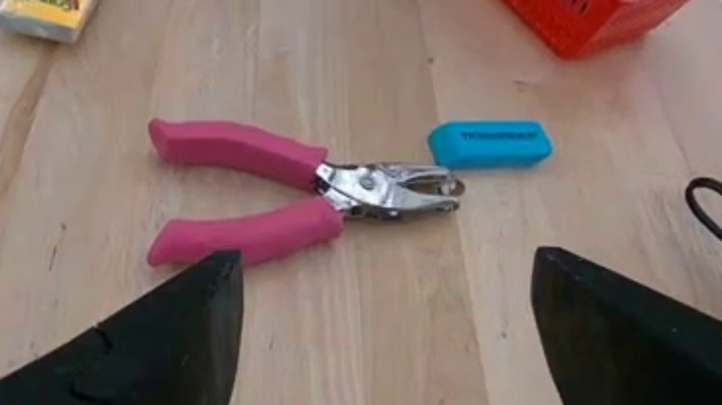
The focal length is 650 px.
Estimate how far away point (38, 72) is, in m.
0.286
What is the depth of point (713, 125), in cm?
36.4
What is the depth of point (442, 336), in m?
0.248
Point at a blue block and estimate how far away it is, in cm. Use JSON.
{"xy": [489, 143], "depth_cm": 30.2}
